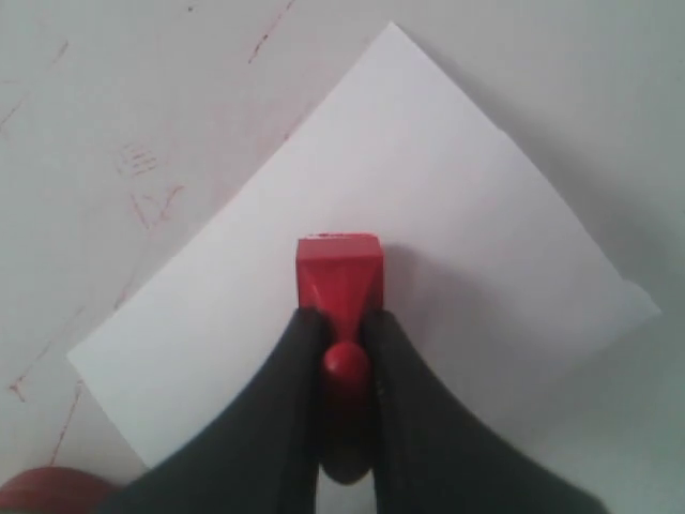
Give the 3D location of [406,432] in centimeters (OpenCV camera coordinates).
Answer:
(0.9, 2.7, 7.3)

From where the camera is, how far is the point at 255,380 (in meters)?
0.088

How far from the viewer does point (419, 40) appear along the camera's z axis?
0.156 m

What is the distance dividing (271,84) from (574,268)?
0.358ft

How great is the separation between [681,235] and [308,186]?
117 mm

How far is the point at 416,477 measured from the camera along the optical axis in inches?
2.45

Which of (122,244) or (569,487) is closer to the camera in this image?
(569,487)

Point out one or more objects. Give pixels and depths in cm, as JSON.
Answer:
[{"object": "small red stamp", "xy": [337, 273], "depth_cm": 11.2}, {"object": "thin square white paper", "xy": [439, 205], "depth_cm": 16.2}]

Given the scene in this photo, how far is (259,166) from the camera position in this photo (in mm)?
160

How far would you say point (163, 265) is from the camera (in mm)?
163

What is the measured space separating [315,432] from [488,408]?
0.090 m

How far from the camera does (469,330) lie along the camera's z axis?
6.60 inches

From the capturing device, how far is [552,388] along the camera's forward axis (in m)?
0.172

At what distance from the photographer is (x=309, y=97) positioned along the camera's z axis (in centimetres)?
15.8

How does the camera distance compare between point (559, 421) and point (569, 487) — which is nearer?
point (569, 487)

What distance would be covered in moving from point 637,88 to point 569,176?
0.032 metres

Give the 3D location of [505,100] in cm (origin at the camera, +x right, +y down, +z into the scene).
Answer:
(5.0, -4.0, 15.9)
